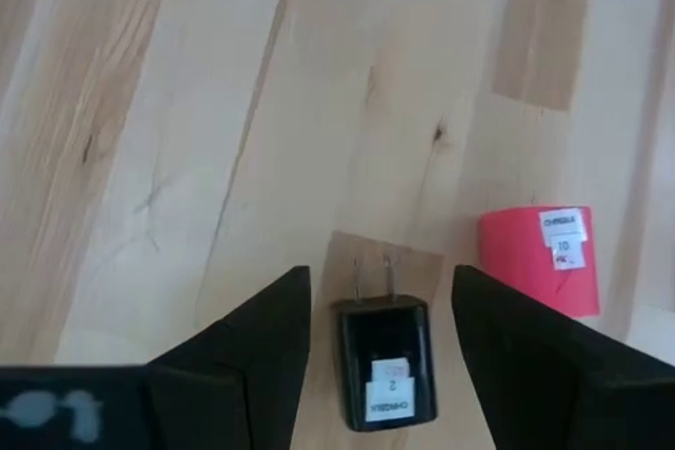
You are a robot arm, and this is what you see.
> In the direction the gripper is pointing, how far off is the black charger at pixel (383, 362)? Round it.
2 centimetres
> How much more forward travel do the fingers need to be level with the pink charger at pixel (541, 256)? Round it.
4 centimetres
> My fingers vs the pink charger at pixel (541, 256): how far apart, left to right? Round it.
right 6 centimetres
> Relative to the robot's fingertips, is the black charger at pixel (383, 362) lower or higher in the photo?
lower
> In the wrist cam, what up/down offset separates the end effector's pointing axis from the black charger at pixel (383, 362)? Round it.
down 4 centimetres
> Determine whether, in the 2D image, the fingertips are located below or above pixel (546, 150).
below
